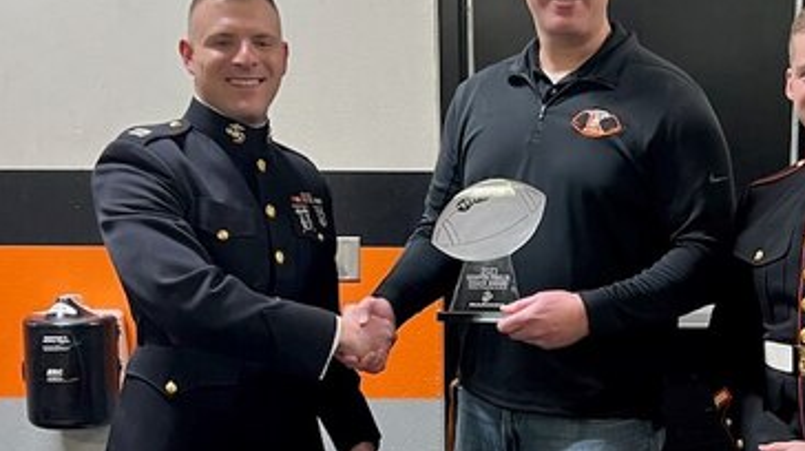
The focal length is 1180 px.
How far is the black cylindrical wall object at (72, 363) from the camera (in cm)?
281.8
